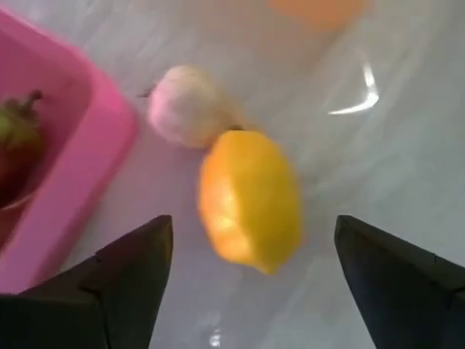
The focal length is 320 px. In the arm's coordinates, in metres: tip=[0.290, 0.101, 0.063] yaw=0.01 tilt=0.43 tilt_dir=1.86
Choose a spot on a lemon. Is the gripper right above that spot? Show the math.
Lemon: pixel (250, 199)
Going straight down, the gripper lands at: (260, 227)
Error right in the picture: about -0.004 m
Error up in the picture: about 0.012 m
Picture right, in the arm's axes = (cos(yaw), sin(yaw)) = (cos(0.01), sin(0.01)) = (1.000, 0.010)
Picture up, in the arm's axes = (-sin(yaw), cos(yaw)) = (-0.010, 1.000)
Move = error right * picture right + error up * picture up = -0.004 * (1.000, 0.010) + 0.012 * (-0.010, 1.000) = (-0.004, 0.012) m
New position = tip + move = (0.290, 0.101) + (-0.004, 0.012) = (0.286, 0.113) m
Distance to move = sqrt((-0.004)^2 + 0.012^2) = 0.013 m
Lined up (within 0.02 m)? 0.013 < 0.02, so yes
